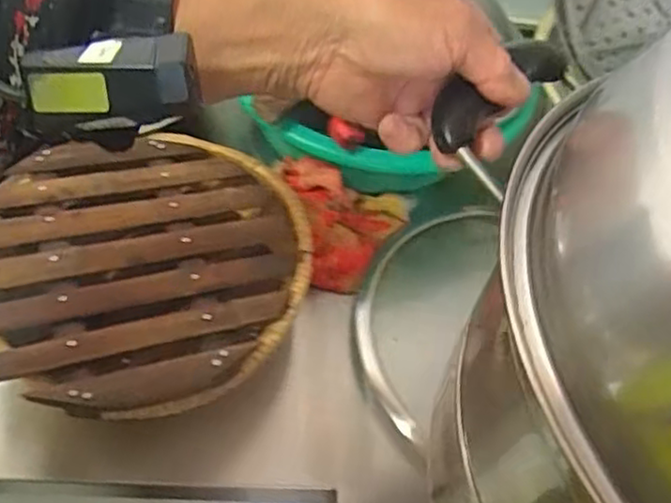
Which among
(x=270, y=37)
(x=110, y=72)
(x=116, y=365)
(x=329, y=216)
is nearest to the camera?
(x=110, y=72)

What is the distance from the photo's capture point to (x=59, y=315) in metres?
0.520

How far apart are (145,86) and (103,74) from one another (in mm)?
17

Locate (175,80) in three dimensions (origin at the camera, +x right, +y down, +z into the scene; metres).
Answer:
(-0.063, -0.067, 0.268)

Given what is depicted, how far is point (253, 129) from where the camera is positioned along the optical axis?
0.801 meters

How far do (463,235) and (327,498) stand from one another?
12.29 inches

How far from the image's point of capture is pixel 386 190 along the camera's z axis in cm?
74.3

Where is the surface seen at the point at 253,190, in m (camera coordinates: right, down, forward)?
(-0.075, -0.056, 0.637)

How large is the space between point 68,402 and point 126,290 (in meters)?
0.101

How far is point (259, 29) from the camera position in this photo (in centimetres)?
30.2

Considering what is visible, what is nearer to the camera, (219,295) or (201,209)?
(219,295)

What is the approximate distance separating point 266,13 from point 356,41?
0.041m

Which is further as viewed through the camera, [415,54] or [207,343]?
[207,343]

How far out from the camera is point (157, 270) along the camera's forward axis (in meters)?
0.561

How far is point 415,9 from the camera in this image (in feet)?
1.004

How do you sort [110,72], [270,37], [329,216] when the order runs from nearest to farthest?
[110,72], [270,37], [329,216]

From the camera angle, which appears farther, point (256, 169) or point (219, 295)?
point (256, 169)

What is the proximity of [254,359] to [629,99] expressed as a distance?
0.344 metres

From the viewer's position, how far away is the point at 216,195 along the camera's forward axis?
0.622 meters

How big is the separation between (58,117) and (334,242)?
0.420m

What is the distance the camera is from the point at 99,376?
493 mm

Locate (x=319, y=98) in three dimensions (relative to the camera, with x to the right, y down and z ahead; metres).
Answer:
(-0.008, -0.073, 0.329)

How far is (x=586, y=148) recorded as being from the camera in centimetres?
30.4
